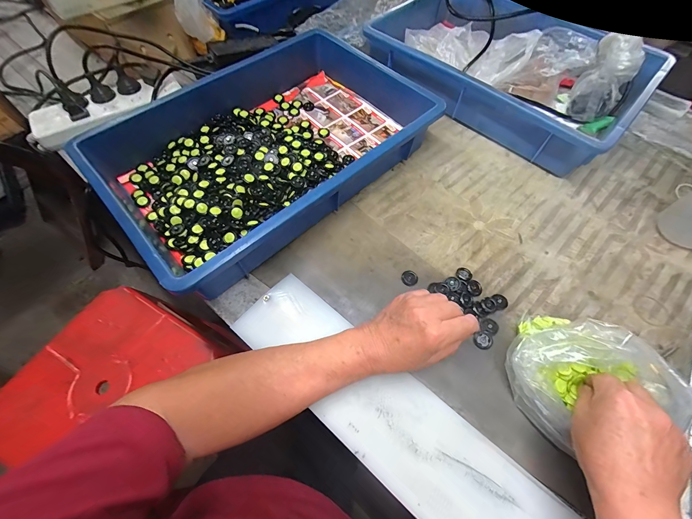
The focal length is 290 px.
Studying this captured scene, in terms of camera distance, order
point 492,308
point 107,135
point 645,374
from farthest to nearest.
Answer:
point 107,135 > point 492,308 > point 645,374

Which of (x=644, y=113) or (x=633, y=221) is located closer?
(x=633, y=221)

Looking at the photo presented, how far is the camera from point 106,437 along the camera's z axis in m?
0.209

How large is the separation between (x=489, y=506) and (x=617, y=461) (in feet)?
0.362

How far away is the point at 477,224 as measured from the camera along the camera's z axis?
41.6 cm

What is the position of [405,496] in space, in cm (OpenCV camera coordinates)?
(5.4, 21.2, 26.3)

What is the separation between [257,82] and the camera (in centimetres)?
47.1

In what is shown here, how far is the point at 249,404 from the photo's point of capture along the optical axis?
254 millimetres

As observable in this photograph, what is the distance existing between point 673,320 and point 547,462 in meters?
0.243

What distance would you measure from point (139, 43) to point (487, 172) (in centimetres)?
60.3

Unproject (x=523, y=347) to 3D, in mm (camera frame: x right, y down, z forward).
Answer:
(179, 89, 297)

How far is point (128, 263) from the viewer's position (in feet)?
1.888

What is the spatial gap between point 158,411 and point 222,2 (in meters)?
0.764

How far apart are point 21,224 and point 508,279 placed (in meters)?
1.496

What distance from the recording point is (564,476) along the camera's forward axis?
0.893ft

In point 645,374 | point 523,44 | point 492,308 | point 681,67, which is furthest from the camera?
point 681,67

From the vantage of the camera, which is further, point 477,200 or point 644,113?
point 644,113

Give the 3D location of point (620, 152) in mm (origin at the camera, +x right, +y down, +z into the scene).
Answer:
(439, -172, 470)

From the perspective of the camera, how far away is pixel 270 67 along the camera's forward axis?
0.473 m

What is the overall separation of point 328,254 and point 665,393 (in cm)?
35.4

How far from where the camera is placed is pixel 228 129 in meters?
0.450

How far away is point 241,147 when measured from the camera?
427mm

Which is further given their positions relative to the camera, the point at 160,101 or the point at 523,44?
the point at 523,44
